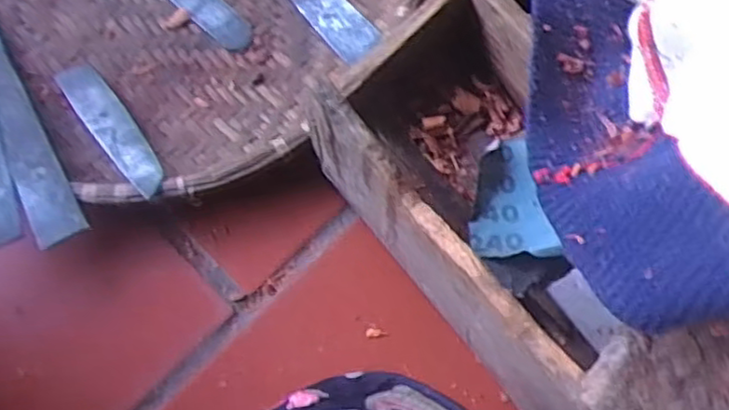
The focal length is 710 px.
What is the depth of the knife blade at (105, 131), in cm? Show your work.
Endpoints: (66, 69), (158, 191)
Real size ≈ 8.5 cm
Size in pixels = sqrt((158 - 66)^2 + (191 - 69)^2) = 153 px
Depth = focal length * real size / size in pixels = 710 * 8.5 / 153 = 39.4 cm
